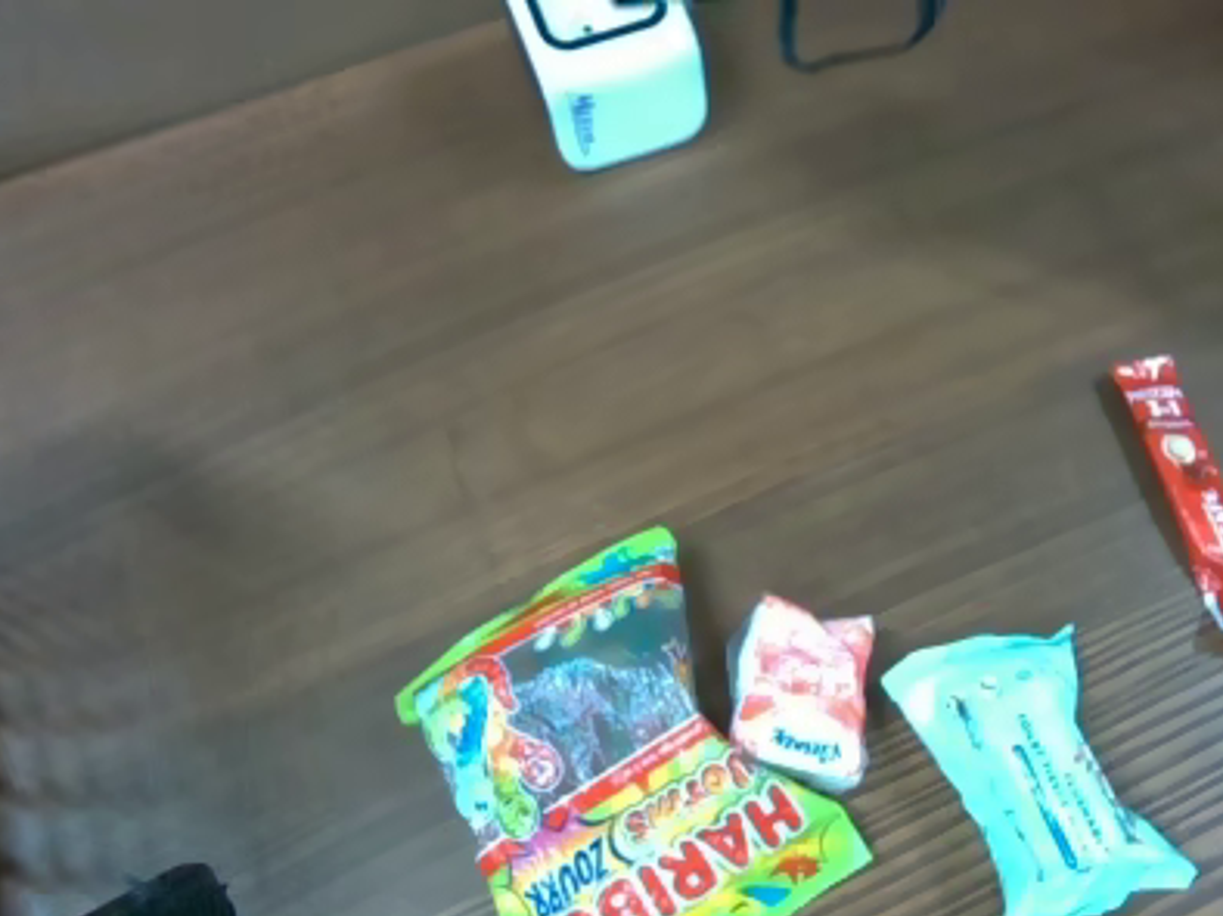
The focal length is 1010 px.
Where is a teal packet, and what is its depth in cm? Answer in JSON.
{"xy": [985, 687], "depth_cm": 40.3}
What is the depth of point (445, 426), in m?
0.505
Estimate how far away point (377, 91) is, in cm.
60.9
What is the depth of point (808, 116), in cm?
58.9
